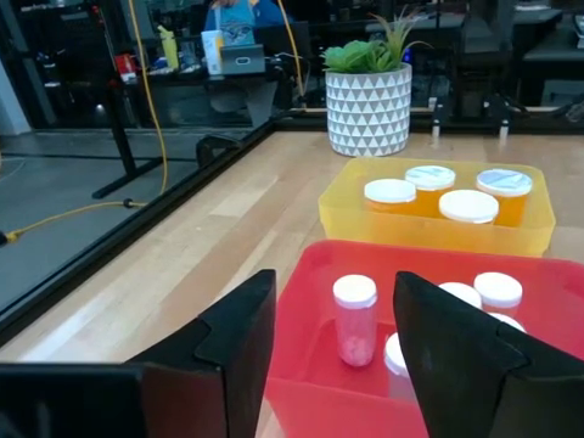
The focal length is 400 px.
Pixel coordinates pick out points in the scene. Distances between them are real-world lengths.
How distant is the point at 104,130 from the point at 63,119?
38.8 centimetres

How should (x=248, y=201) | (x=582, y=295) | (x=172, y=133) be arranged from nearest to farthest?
(x=582, y=295)
(x=248, y=201)
(x=172, y=133)

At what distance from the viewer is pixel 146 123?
357.7 cm

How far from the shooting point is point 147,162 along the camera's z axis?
310.6 cm

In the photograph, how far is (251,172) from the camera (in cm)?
61.2

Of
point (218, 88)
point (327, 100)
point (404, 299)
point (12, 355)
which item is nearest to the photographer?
point (404, 299)

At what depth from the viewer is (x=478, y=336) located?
0.218ft

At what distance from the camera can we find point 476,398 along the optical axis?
0.063 m

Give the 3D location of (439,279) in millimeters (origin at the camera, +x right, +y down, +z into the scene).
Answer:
(102, 41, 267)

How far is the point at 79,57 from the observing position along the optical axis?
2.202 meters

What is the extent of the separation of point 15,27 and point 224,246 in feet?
14.402

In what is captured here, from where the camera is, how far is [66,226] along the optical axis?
7.559ft

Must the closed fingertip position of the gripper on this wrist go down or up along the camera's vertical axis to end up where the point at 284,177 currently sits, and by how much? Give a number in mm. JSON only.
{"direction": "up", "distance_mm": 82}

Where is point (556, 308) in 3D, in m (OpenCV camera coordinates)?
(0.171, 0.058, 0.247)

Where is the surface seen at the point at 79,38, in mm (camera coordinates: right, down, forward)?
(-1137, -968, 2129)

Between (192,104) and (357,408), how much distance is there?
3664 mm

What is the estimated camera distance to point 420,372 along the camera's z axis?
0.281ft

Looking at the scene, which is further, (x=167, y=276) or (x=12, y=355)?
(x=167, y=276)

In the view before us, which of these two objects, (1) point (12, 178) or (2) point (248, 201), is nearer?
(2) point (248, 201)

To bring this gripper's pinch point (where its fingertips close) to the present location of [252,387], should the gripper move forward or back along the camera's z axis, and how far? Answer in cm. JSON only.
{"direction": "back", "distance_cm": 2.9}

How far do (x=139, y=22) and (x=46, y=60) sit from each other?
22.14 inches

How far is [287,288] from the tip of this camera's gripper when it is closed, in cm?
14.6

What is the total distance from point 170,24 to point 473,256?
260.8cm

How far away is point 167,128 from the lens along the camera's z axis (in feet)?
12.149

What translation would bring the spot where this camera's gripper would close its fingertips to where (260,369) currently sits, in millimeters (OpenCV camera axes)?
(-20, 13, -23)

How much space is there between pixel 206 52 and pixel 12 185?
201.0 centimetres

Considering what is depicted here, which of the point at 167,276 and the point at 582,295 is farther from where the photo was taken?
the point at 167,276
